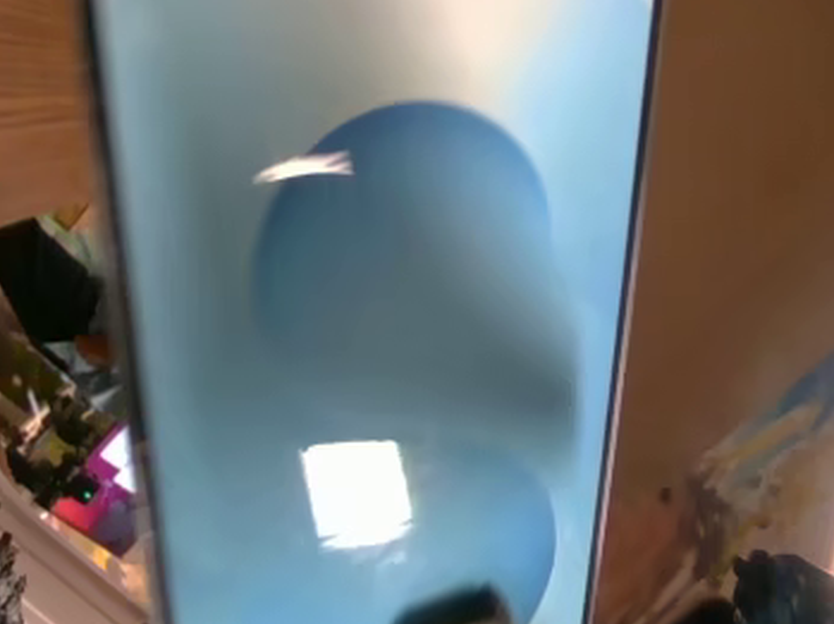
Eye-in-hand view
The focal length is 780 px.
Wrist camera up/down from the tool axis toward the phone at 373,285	up
